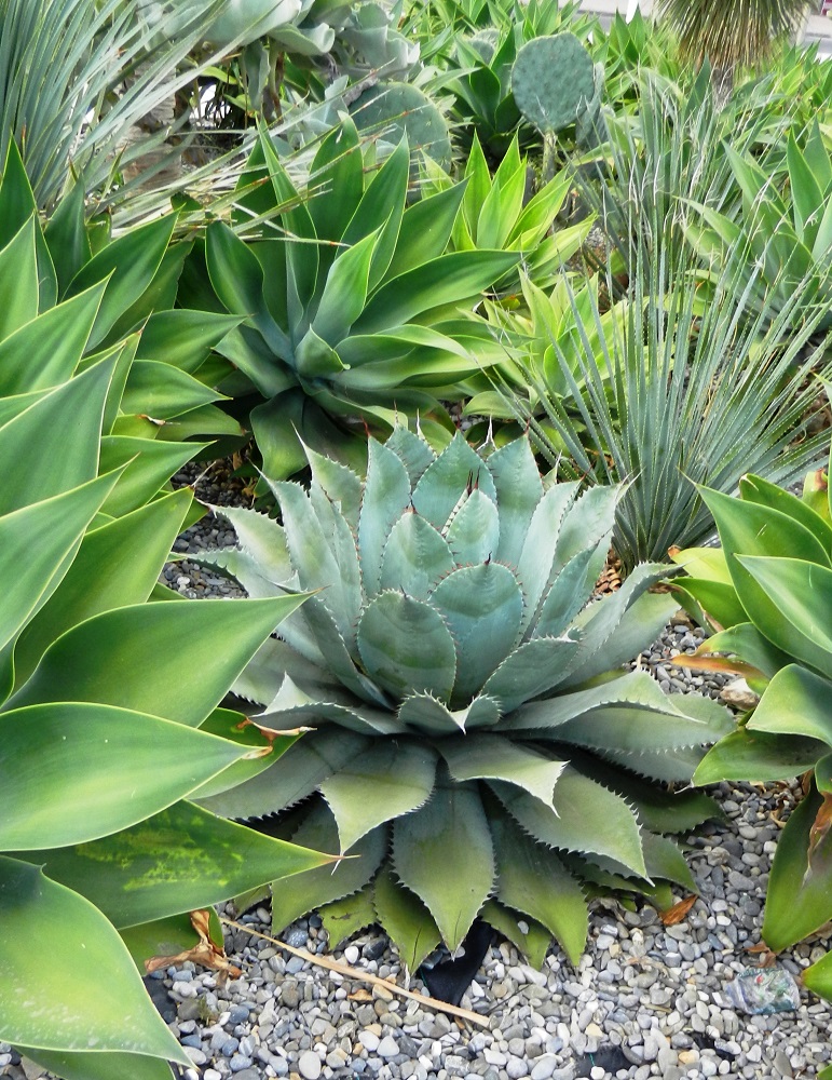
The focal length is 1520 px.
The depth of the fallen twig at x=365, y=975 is 1.626 m.
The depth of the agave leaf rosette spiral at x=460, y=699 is 1.754 m.
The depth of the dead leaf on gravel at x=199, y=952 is 1.528 m.
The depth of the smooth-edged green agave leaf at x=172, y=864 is 1.331 m.
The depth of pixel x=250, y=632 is 1.315 m.
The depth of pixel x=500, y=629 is 1.680 m.
